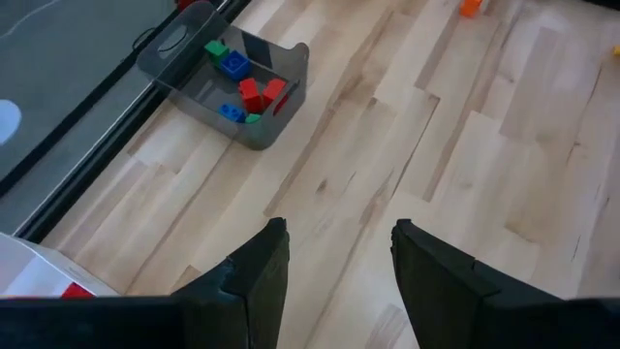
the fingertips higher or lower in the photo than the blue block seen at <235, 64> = lower
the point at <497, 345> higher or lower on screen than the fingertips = lower
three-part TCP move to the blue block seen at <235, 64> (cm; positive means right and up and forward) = [-12.4, 5.5, 39.0]
